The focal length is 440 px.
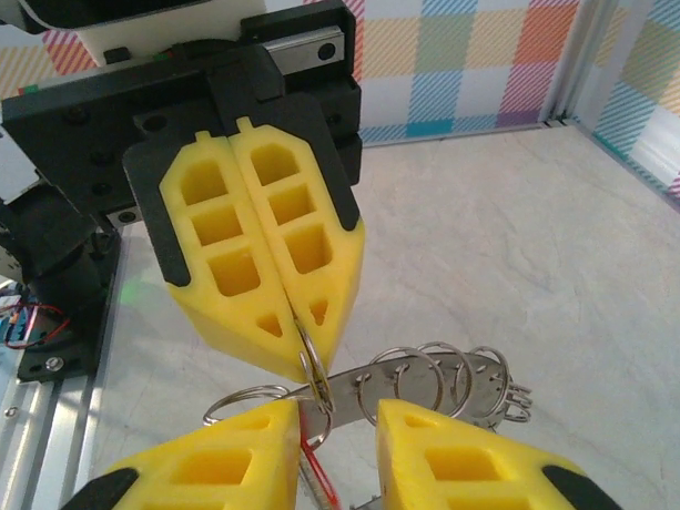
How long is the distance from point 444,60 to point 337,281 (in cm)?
70.2

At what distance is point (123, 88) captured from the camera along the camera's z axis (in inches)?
4.38

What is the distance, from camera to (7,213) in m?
0.340

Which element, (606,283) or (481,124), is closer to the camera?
(606,283)

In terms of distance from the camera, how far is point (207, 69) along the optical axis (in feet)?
0.383

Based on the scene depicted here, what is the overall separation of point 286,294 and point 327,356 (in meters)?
0.018

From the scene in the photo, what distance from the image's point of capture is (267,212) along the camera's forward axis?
0.107 metres

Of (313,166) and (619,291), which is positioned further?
(619,291)

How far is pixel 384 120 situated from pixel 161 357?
53.7cm

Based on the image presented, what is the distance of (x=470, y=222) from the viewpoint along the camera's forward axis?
0.563m

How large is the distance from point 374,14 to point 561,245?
0.414m

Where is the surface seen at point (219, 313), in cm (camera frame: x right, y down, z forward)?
(-2.8, 1.3, 10.0)

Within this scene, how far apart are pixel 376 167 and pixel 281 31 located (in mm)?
524

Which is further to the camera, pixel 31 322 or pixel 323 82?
pixel 31 322

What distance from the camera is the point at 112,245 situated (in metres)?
0.513

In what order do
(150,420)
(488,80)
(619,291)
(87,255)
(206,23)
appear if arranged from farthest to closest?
1. (488,80)
2. (619,291)
3. (87,255)
4. (150,420)
5. (206,23)

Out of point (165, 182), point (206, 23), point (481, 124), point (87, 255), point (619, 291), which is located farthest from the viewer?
point (481, 124)

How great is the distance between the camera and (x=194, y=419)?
1.228ft

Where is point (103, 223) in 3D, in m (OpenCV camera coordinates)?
(-0.081, -0.011, 0.147)

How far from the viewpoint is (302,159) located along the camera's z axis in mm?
111

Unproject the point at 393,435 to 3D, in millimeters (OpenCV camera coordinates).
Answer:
(9, 30, 73)

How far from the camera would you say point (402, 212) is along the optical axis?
0.575 metres

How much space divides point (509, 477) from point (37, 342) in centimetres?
47.8
